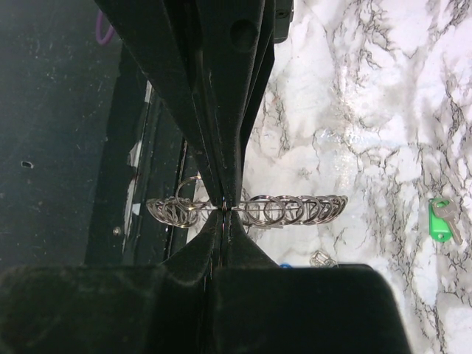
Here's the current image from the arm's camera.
- Which side of the green key at [439, 231] do I nudge, right or left, so it ends up farther from the middle of the image?
- left
- Which edge of the silver key at [445, 208], left or right as the camera sees it, should a person grab to hold it at the end farthest from the gripper?
- right
